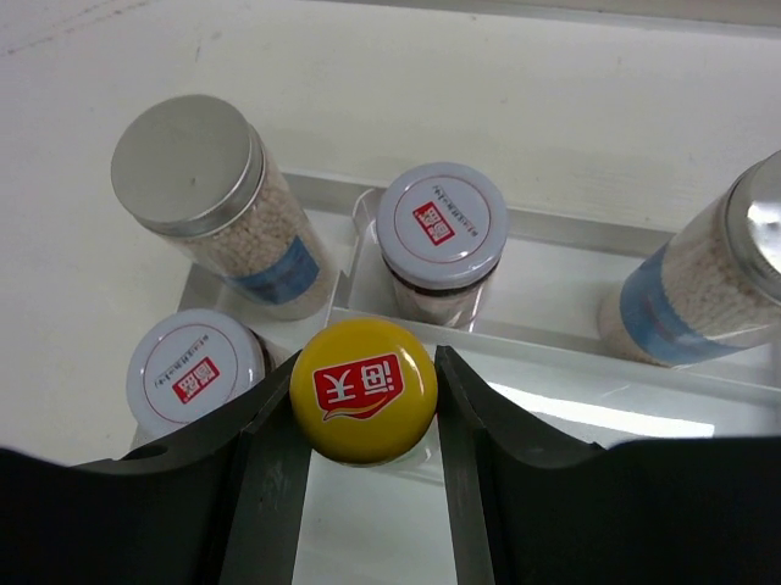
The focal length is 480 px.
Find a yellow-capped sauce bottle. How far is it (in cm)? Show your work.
Pixel: (364, 377)
Edges: (363, 318), (363, 464)
Apparent span = 464 - 318 = 146 px
Physical span ≈ 3.2 cm
Distance from the camera = focal length * physical span / apparent span = 480 * 3.2 / 146 = 10.5 cm
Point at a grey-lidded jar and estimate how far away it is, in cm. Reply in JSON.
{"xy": [197, 177], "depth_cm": 17.9}
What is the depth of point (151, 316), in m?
0.329
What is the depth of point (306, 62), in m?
0.383
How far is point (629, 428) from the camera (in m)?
0.277
